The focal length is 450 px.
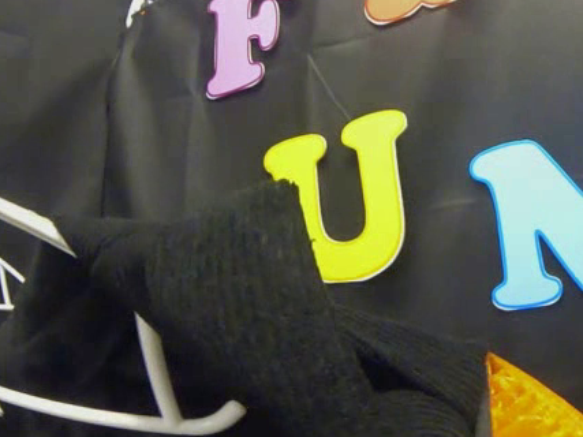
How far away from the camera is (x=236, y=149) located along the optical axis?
896mm

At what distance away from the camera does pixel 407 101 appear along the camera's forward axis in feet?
2.25

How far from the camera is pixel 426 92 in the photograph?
0.67m

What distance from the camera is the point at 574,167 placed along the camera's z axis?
515 millimetres

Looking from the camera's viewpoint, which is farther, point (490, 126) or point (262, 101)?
point (262, 101)

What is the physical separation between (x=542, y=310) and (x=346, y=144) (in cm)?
44.6

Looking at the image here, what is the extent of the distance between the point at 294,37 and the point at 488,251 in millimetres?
641

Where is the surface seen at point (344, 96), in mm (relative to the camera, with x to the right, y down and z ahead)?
(89, -250, 764)

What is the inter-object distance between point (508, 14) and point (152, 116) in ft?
2.87

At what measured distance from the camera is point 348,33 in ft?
2.58

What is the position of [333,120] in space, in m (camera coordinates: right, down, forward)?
(0.072, -0.197, 0.768)

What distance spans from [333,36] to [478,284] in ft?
1.98

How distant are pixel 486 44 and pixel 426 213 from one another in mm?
340

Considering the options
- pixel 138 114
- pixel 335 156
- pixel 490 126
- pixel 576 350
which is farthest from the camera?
pixel 138 114

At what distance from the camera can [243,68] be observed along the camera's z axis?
929 millimetres

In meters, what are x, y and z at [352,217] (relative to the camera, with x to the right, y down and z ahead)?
(0.101, -0.001, 0.712)

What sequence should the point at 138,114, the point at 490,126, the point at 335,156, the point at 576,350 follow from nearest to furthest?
the point at 576,350 < the point at 490,126 < the point at 335,156 < the point at 138,114

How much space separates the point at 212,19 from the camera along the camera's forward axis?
103.7cm

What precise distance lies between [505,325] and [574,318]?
0.10 meters

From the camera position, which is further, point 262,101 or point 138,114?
point 138,114

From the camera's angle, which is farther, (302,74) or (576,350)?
(302,74)

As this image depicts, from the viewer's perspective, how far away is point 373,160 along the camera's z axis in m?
0.70

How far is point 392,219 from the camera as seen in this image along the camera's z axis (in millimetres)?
666
